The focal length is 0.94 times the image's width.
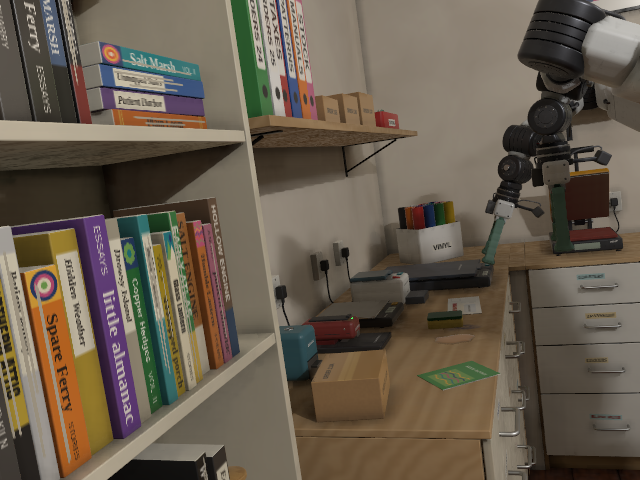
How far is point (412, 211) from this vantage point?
2.666m

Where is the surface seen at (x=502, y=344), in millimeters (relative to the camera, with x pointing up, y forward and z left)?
(-270, 1568, -472)

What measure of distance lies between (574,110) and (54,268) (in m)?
1.494

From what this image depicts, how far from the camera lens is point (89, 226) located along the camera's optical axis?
619 mm

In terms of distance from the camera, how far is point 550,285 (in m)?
2.330

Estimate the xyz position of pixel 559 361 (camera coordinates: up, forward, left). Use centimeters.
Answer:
(-47.3, 236.2, -93.3)

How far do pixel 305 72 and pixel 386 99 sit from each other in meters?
1.765

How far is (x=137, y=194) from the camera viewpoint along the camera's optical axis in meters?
1.038

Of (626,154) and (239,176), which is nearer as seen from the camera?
(239,176)

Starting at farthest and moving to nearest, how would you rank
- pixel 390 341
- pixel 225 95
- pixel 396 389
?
pixel 390 341 → pixel 396 389 → pixel 225 95

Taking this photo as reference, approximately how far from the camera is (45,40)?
0.584 m

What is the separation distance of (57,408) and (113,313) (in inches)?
4.44

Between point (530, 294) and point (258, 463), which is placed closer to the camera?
point (258, 463)

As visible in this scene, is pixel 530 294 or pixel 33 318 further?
pixel 530 294

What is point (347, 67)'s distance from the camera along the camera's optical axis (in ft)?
9.012

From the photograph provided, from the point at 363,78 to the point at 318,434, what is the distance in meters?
2.231

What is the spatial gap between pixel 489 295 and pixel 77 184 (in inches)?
54.22

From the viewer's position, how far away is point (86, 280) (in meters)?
0.623

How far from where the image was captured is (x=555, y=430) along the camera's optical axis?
2.407m

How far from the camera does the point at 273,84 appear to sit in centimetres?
113.9

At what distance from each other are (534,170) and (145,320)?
33.22 inches

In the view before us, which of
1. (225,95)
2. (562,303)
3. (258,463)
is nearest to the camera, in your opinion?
(225,95)

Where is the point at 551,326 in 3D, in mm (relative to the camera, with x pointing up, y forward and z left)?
(-335, 2352, -898)
